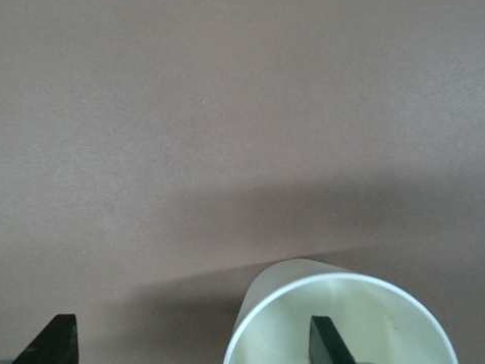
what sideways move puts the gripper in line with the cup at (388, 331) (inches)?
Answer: 3.5 inches to the right
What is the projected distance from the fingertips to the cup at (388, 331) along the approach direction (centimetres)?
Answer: 1.5 centimetres
